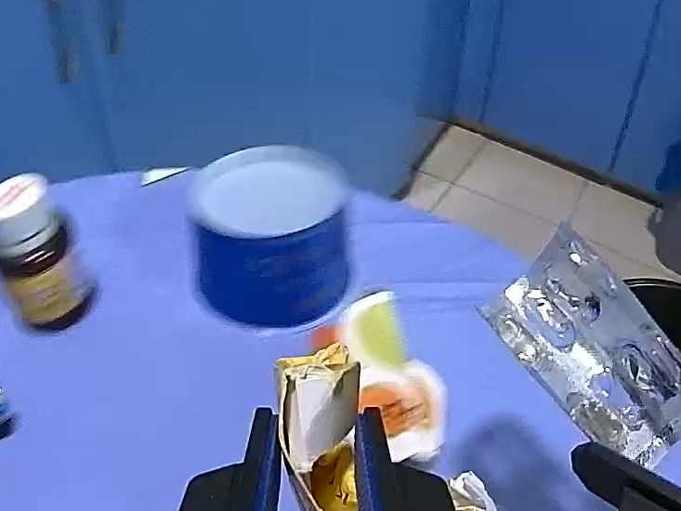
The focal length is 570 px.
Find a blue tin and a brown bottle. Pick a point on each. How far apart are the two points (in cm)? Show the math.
Blue tin: at (269, 246), depth ≈ 23.3 cm
Brown bottle: at (37, 255), depth ≈ 23.2 cm
Difference in the image plane ≈ 10.4 cm
Depth difference = 23.3 − 23.2 = 0.1 cm
Distance = √(difference in the image plane² + depth difference²) = √(10.4² + 0.1²) = 10.4 cm
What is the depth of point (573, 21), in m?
1.123
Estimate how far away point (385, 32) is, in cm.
92.3
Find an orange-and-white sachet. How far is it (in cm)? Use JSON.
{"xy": [404, 386], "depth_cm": 19.8}
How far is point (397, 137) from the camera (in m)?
1.145
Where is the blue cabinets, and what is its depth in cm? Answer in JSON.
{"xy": [228, 23], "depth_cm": 60.8}
